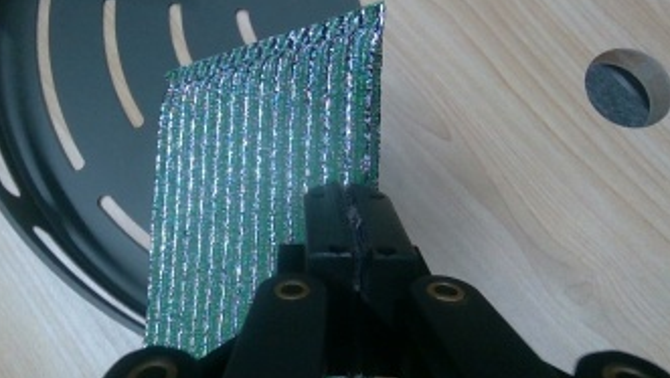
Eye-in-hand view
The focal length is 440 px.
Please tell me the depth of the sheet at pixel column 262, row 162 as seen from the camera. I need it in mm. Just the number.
144

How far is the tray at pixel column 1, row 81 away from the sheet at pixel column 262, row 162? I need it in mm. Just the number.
205

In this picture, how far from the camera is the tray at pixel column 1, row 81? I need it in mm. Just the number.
242

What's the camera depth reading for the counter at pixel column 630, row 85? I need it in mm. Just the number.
286

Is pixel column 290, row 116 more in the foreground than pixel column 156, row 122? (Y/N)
Y.

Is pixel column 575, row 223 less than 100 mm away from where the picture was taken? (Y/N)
N.

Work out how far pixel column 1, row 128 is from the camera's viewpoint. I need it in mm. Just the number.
232

